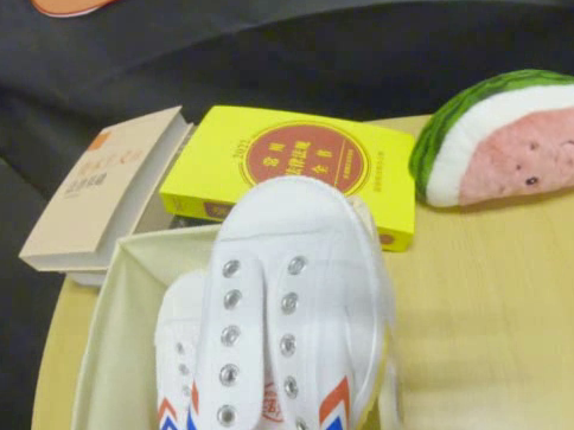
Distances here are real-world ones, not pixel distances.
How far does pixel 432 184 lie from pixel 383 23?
0.32 meters

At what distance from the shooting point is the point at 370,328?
0.13m

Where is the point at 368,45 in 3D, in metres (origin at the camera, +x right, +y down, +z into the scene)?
(0.111, -0.308, 0.531)

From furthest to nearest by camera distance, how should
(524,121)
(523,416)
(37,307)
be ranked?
(37,307), (524,121), (523,416)

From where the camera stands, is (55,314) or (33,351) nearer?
(55,314)

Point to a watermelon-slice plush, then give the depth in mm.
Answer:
(525,138), 331 mm

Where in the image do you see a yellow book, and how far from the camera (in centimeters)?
(287,160), 43.2 centimeters

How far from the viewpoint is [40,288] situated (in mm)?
729

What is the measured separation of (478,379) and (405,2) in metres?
0.57

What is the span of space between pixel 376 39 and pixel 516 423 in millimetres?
594

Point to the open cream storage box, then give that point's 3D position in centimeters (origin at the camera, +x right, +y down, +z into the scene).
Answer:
[97,399], at (-14.0, 13.8, 21.4)

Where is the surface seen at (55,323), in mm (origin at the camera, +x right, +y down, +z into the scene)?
(-363, 166, 483)

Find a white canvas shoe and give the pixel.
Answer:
[298,316]

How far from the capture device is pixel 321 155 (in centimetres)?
44.0

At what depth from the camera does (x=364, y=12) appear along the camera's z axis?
488 millimetres

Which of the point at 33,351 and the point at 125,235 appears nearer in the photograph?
the point at 125,235

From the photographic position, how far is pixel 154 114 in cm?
54.1

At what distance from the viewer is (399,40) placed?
0.52 m

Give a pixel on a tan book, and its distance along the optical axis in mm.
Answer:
(107,190), 429 mm

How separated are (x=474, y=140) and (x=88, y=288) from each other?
55.8 cm

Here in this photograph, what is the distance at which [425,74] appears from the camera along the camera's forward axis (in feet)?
1.82

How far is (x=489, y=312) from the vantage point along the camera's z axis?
1.045 ft
